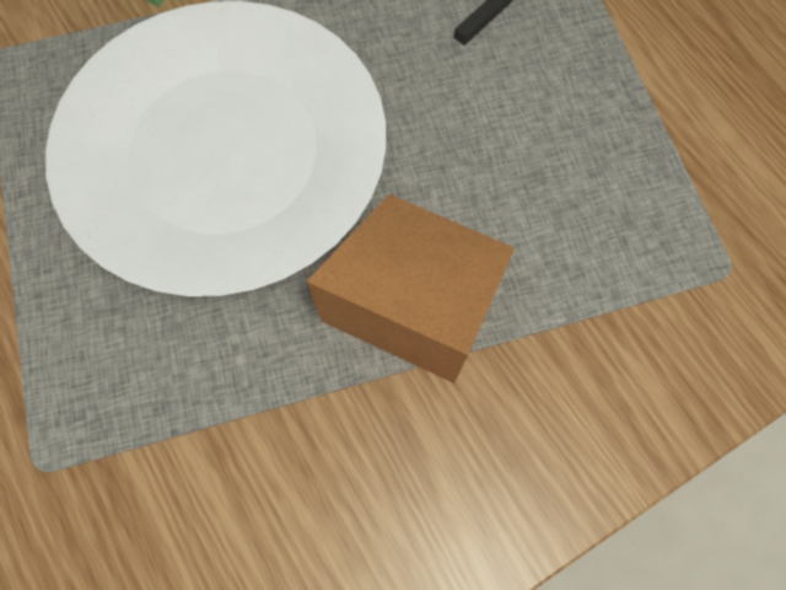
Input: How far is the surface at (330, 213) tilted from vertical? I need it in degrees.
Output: 72
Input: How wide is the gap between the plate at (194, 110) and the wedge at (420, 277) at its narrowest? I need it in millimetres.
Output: 5
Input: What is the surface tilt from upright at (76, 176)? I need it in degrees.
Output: 72
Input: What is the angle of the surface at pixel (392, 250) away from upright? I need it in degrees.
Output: 53
